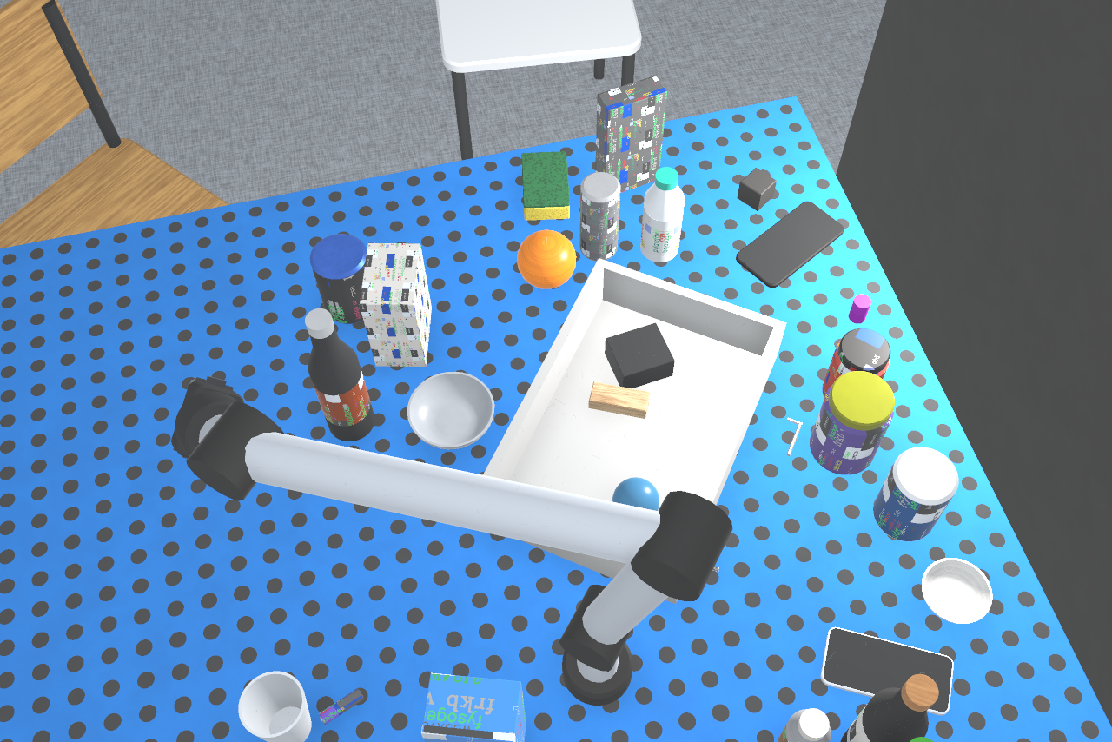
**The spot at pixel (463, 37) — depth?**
2.52 metres.

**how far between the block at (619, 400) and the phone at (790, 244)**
0.36 metres.

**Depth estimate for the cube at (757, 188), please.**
1.63 metres.

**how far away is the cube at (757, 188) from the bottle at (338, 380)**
0.67 metres.

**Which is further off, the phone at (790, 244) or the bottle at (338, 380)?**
The phone.

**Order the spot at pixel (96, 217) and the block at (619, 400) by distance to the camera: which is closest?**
The block at (619, 400).

